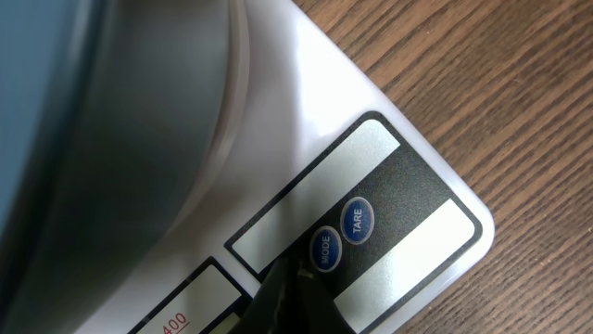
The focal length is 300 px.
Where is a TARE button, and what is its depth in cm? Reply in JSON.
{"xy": [357, 224], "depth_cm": 10.0}
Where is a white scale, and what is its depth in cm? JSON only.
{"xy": [311, 147], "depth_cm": 9.9}
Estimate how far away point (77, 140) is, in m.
0.042
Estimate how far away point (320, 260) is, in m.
0.101
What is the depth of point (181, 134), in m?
0.069
